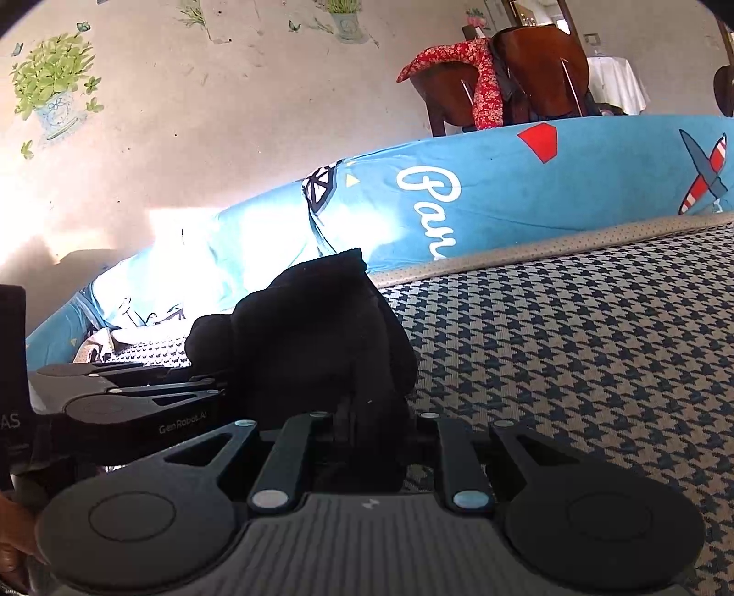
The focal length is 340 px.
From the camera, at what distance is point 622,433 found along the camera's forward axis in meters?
0.183

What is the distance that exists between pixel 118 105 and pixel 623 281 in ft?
4.319

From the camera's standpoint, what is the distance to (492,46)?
83.7 cm

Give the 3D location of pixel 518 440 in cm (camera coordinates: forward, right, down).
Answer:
(7.8, 3.8, 3.1)

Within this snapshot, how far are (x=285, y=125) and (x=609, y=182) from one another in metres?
1.105

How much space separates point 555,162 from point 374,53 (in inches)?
52.49

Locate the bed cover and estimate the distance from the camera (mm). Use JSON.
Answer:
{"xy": [574, 344], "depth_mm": 267}

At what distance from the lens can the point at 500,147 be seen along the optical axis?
39.8 centimetres

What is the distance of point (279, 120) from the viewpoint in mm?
1073

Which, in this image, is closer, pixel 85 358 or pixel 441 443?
pixel 441 443

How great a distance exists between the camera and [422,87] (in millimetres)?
1221

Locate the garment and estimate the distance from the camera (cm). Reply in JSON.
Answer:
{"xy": [321, 330], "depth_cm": 23.4}

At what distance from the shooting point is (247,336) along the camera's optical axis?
242 millimetres

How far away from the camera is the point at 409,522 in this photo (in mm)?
50

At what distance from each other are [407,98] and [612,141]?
4.226 feet

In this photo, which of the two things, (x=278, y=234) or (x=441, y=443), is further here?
(x=278, y=234)

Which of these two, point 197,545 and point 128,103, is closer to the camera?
point 197,545

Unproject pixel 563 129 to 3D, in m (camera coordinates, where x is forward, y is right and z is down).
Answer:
(0.368, 0.271, -0.264)

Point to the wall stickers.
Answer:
(55, 87)

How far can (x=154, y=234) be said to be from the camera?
90.5cm
